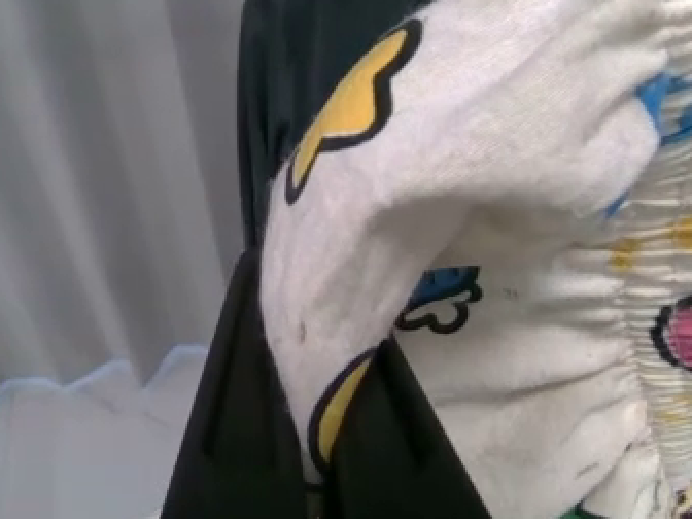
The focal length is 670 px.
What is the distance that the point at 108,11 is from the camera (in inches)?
40.55

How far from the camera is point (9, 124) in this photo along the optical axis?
1.08 metres

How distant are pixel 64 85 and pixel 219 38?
10.67 inches

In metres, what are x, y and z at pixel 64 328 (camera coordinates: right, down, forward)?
(-0.621, 0.153, 1.404)

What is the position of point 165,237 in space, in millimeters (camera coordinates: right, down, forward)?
(-372, -45, 1347)

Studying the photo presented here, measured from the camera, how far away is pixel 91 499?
1265 millimetres

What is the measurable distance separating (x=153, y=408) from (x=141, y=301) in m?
0.25

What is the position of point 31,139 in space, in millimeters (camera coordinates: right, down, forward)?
(-550, -214, 1110)

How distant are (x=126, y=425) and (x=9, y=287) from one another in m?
0.39

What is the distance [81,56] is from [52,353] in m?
0.70

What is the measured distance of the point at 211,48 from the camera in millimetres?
1099

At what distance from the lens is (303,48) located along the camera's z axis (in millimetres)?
557

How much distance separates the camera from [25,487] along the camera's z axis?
4.199 ft

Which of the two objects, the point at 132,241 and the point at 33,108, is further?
the point at 132,241

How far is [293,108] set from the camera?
59.6 cm

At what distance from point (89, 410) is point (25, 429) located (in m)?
0.15

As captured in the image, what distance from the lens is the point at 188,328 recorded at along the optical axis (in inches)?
59.90

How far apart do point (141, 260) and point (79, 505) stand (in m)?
0.51

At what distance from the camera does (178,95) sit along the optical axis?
3.740ft

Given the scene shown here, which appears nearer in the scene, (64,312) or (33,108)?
(33,108)
